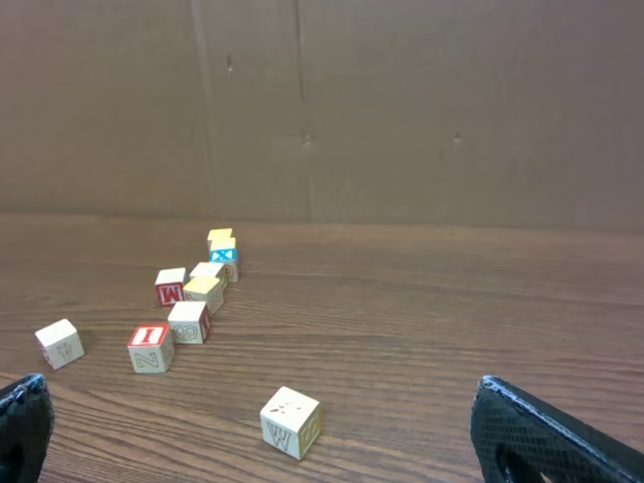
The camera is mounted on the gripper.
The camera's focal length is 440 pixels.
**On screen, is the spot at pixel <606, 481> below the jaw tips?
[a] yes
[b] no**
[a] yes

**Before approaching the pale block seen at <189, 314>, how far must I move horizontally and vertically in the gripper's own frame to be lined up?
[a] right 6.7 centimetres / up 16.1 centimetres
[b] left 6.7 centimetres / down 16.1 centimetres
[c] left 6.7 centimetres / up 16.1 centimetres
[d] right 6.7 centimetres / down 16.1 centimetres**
[b] left 6.7 centimetres / down 16.1 centimetres

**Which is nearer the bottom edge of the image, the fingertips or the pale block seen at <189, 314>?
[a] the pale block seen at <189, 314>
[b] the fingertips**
[b] the fingertips

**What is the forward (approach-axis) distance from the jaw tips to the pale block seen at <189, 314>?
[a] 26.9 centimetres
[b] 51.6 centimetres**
[a] 26.9 centimetres

